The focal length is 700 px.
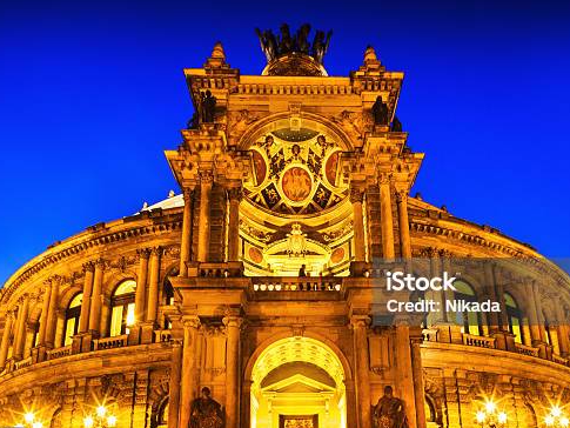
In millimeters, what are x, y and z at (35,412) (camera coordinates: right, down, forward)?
(-13617, 10830, 38786)

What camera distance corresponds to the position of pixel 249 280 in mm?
24013

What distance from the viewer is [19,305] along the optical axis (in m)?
45.9

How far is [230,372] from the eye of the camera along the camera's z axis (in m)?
22.7

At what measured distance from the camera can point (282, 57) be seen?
3287 centimetres

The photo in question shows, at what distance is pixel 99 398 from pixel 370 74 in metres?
21.9

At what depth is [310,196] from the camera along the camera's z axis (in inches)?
1233

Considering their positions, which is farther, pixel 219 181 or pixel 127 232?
pixel 127 232

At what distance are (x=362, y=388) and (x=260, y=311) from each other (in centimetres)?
447

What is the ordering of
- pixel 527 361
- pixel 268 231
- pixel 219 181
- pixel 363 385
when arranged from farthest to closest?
1. pixel 527 361
2. pixel 268 231
3. pixel 219 181
4. pixel 363 385

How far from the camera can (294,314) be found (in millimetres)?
24546

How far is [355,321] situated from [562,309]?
26381mm

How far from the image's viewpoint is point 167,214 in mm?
40368

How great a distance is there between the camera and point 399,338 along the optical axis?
23.7 m

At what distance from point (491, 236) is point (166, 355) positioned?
20.3m

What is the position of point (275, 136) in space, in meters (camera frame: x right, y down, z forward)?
(-0.40, -3.33, 30.24)

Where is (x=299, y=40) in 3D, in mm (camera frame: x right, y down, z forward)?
(674, -8261, 33312)

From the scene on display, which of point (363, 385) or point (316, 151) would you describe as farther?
point (316, 151)

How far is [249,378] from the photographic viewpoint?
23.6 metres

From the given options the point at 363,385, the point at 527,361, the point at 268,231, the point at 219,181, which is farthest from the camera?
the point at 527,361

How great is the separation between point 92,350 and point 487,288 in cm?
2248

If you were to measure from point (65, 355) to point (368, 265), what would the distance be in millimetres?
21437

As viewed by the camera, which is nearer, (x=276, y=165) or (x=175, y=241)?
(x=276, y=165)
